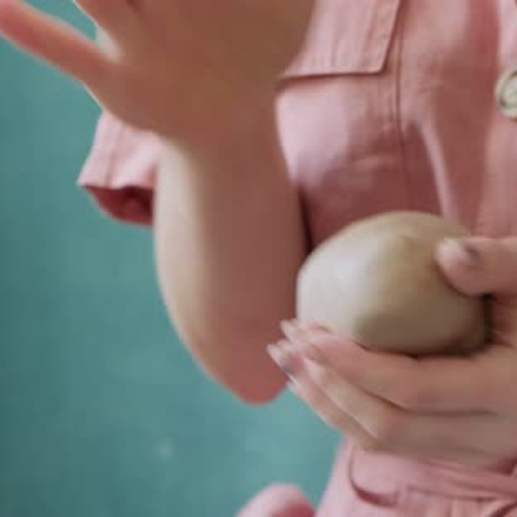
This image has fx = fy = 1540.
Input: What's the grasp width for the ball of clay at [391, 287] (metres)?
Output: 0.085 metres
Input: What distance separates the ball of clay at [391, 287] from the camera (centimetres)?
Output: 68.6 centimetres
